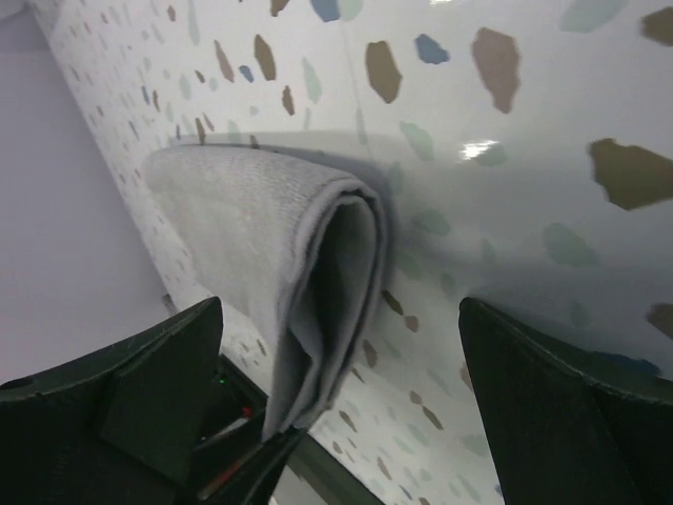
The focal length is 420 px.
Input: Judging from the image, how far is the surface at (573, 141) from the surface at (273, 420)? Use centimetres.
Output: around 14.3 centimetres
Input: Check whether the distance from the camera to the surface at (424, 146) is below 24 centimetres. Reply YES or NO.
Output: YES
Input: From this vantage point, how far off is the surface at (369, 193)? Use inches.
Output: around 5.9 inches
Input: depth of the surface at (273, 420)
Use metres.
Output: around 0.167 metres
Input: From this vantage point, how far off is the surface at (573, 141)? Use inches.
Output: around 3.8 inches
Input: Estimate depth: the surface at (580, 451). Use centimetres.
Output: around 7.5 centimetres
